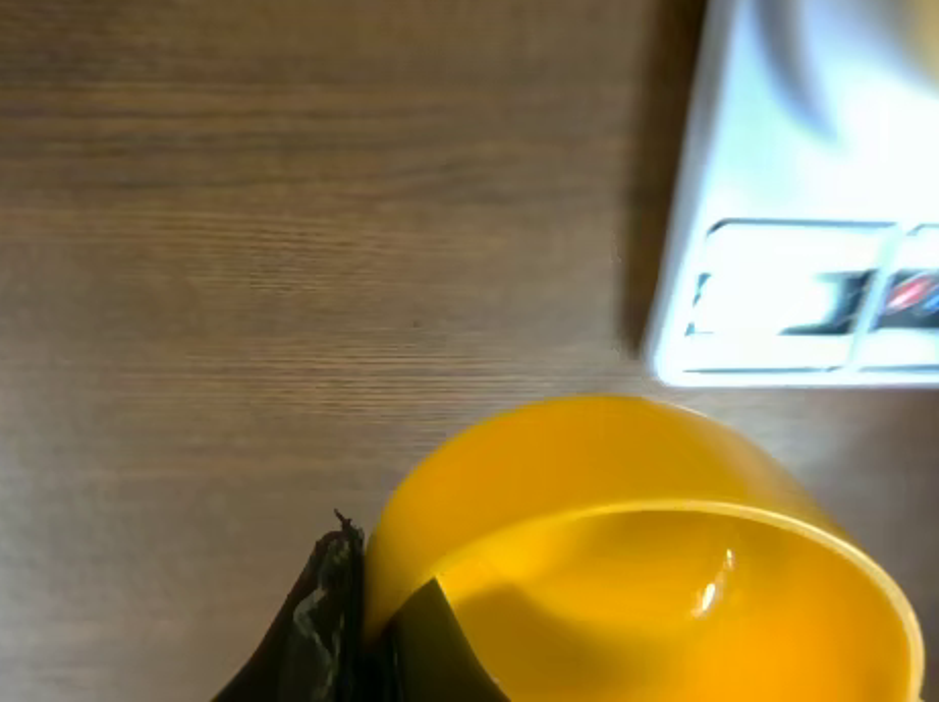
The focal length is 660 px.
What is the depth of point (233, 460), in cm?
24.2
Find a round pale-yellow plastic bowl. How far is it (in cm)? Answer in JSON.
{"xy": [650, 576], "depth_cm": 11.1}
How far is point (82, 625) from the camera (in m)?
0.255
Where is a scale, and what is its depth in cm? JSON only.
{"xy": [850, 261], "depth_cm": 22.7}
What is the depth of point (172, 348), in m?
0.227
